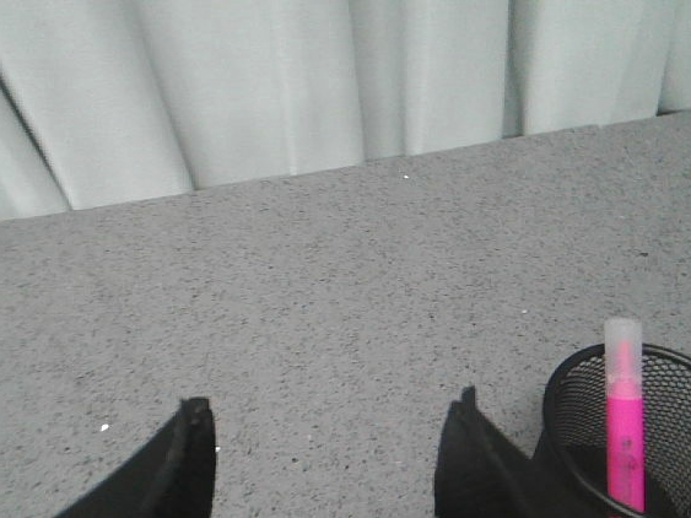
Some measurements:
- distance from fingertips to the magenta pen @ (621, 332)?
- approximately 7.9 inches
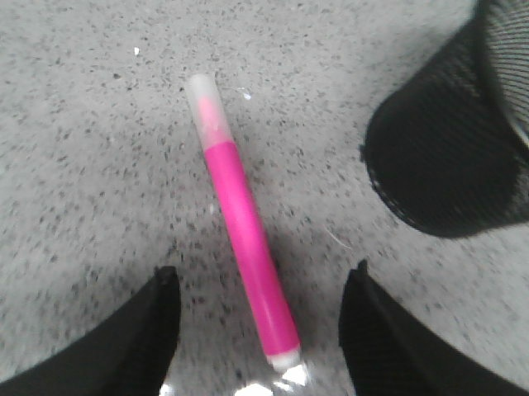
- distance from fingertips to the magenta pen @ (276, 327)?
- approximately 2.3 inches
